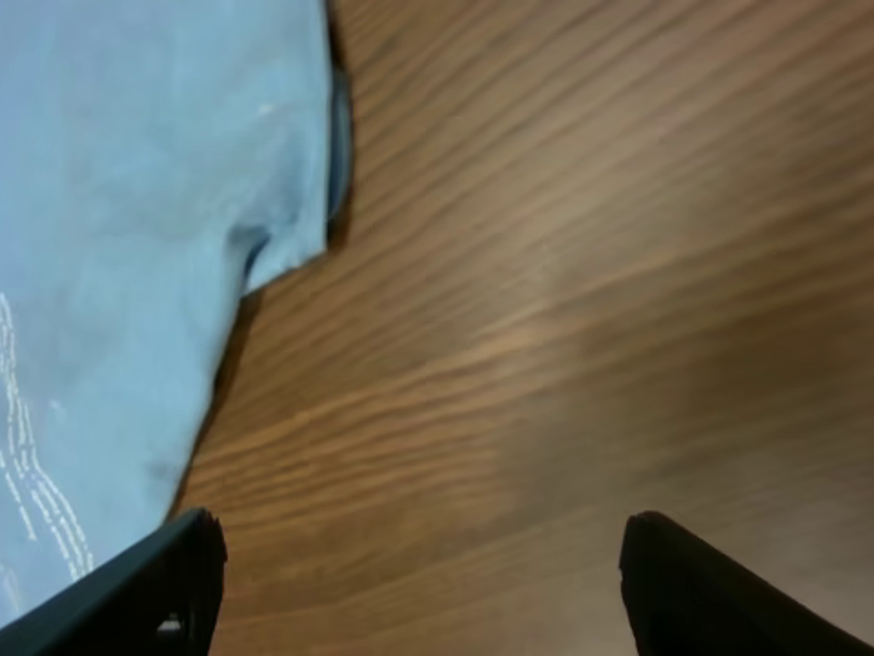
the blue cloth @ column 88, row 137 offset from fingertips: left by 16.9 cm, then up by 3.5 cm, then forward by 23.6 cm
